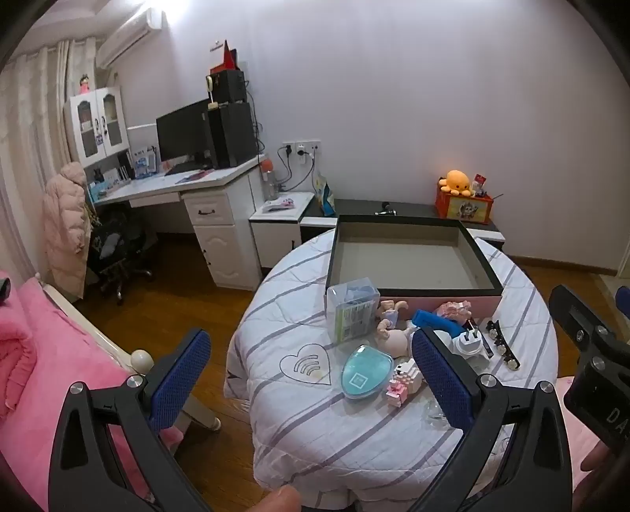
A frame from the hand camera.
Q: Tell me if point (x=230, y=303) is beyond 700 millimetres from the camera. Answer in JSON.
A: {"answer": true}
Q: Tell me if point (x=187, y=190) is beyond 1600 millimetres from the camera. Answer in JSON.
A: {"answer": false}
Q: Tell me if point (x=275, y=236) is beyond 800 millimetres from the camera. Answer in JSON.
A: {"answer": true}
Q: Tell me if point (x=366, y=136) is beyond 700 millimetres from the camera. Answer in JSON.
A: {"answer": true}
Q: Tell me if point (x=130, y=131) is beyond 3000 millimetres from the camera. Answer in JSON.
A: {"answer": false}
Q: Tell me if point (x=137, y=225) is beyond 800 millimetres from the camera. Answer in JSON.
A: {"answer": true}
